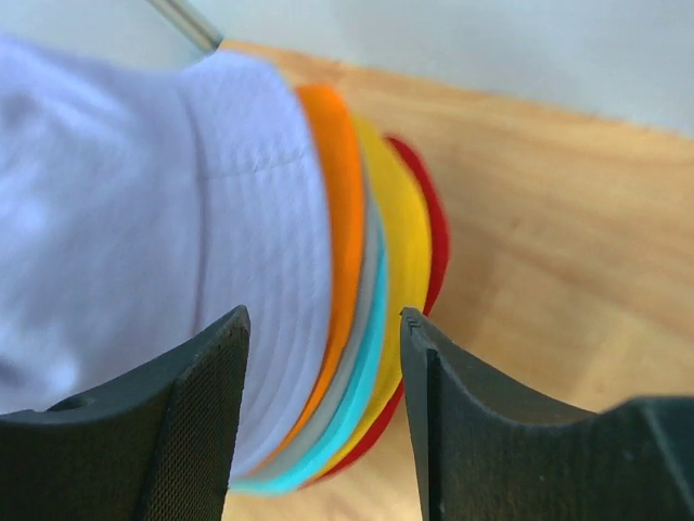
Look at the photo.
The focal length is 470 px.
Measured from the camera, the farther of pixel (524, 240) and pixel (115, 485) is pixel (524, 240).
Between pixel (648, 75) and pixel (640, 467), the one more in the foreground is pixel (640, 467).
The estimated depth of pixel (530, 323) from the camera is 31.0 centimetres.
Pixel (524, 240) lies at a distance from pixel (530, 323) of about 6.1 centimetres.
